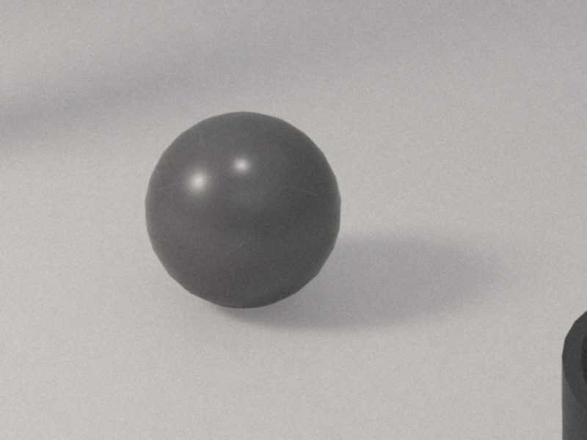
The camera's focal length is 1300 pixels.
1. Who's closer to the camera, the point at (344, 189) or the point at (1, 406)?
the point at (1, 406)
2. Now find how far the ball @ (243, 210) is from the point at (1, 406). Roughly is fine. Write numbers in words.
nine centimetres
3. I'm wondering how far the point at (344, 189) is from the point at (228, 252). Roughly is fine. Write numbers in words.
fourteen centimetres
